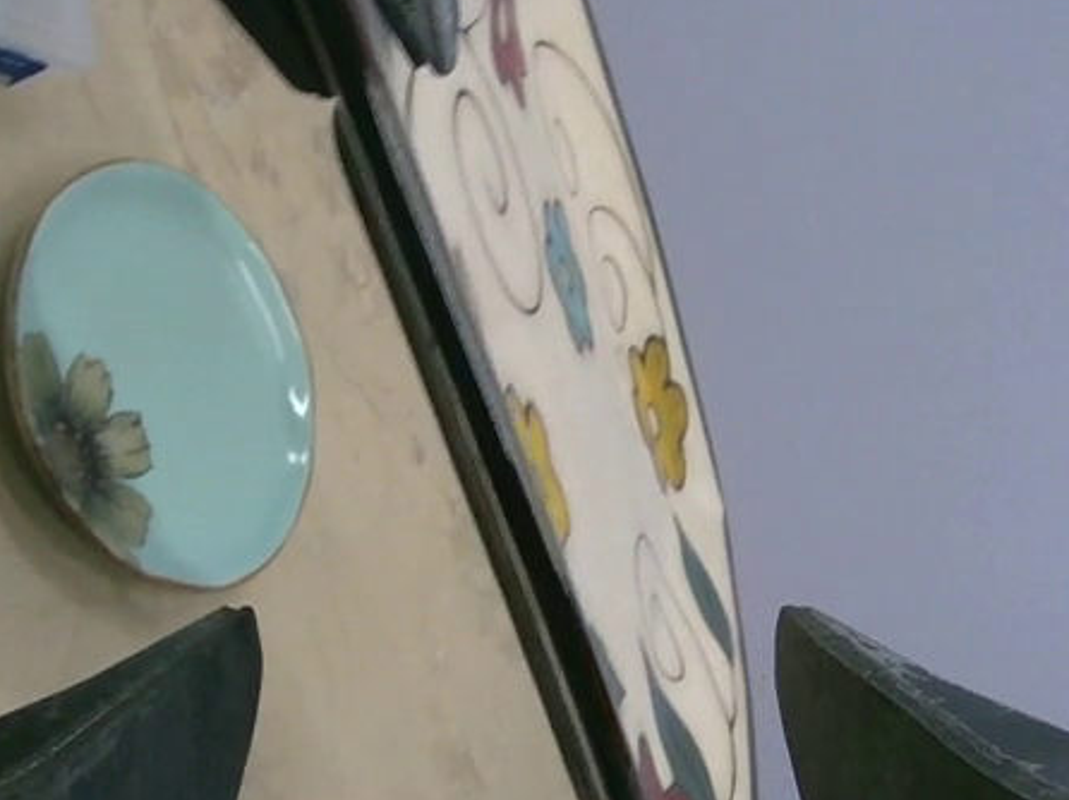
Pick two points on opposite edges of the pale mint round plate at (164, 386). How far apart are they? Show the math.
Real span ~ 19.3 cm
Edge pixels: (84, 176), (235, 580)
Apparent span = sqrt((235 - 84)**2 + (580 - 176)**2) = 431 px
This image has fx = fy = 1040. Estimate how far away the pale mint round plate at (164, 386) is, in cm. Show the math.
Distance = focal length * real span / apparent span = 1040 * 19.3 / 431 = 46.6 cm
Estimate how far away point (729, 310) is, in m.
0.708
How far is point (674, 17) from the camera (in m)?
0.654
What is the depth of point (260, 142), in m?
0.618
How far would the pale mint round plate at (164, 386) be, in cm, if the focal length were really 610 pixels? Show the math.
Distance = focal length * real span / apparent span = 610 * 19.3 / 431 = 27.3 cm
